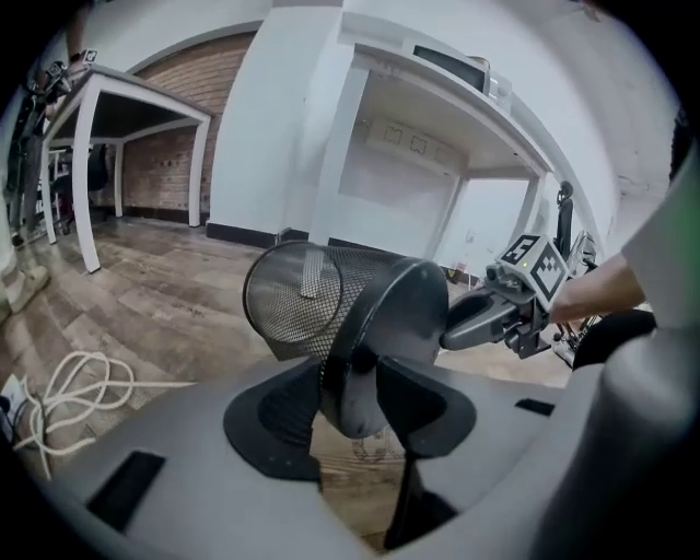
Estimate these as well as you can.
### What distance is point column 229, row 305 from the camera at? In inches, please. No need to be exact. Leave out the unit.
16

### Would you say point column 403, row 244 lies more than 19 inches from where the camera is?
yes

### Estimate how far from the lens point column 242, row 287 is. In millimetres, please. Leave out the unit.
491

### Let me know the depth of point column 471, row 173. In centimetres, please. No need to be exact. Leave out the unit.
74

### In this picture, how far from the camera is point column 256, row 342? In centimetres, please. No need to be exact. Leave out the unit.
33

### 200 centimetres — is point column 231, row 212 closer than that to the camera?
yes

